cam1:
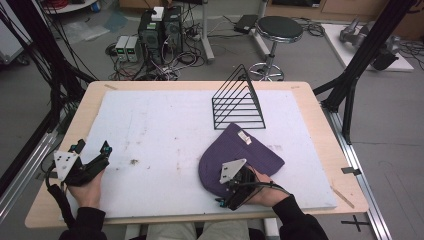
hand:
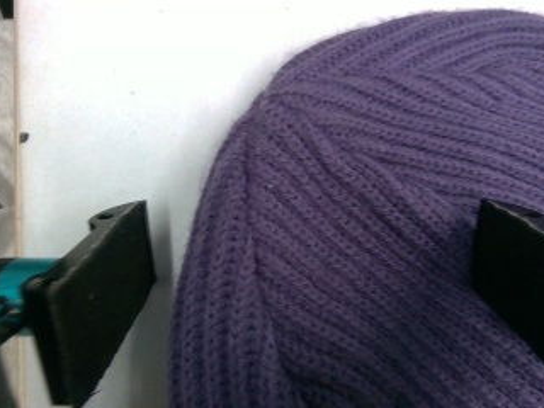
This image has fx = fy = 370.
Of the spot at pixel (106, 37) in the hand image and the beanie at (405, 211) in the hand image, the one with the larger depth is the spot at pixel (106, 37) in the hand image.
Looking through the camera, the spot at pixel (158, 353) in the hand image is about 4 in away.
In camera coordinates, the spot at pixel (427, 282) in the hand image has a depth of 3 in.
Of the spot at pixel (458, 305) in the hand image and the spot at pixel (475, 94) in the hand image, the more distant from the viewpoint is the spot at pixel (475, 94) in the hand image.
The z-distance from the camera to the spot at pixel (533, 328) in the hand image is 3 in.
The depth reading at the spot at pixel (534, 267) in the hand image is 3 in.
